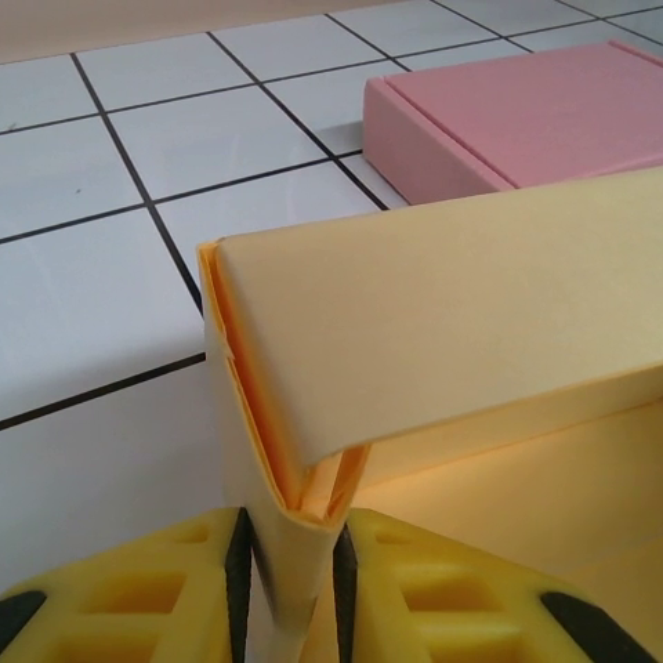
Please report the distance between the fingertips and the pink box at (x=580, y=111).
Around 23.4 cm
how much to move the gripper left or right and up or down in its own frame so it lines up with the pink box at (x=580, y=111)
Right 12.7 cm and up 5.5 cm
